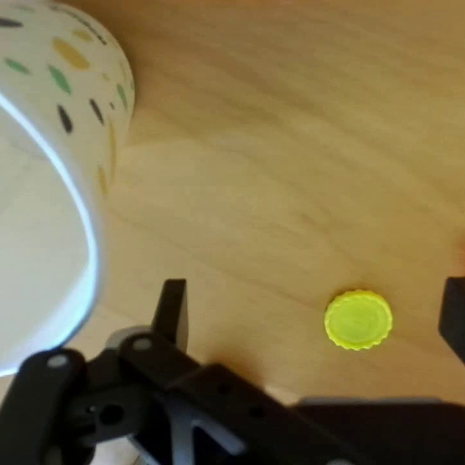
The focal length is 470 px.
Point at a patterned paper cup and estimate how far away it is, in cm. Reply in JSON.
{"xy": [109, 110], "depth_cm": 13.8}
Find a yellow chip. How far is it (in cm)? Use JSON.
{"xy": [358, 320], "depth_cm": 22.6}
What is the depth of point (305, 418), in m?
0.086
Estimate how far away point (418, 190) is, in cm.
20.2
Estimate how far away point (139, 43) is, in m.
0.186
